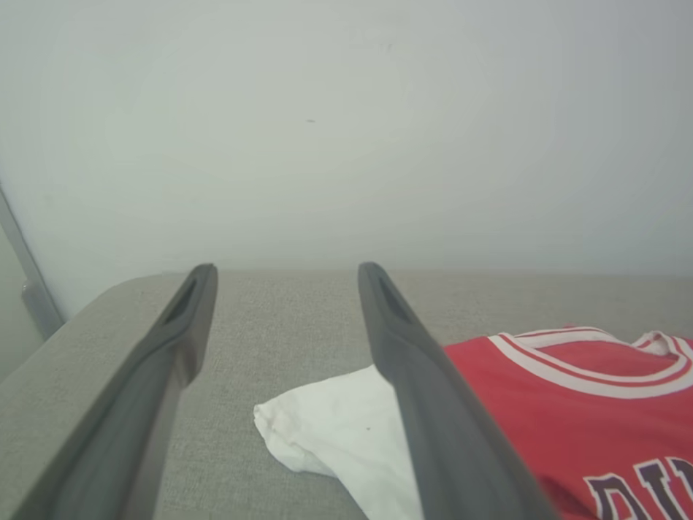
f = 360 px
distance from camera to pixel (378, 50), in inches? 18.8 in
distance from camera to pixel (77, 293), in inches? 27.9 in
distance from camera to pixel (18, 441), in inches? 9.5 in
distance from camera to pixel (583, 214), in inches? 22.9 in
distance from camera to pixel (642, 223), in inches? 23.0 in
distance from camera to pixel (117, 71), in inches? 19.3 in
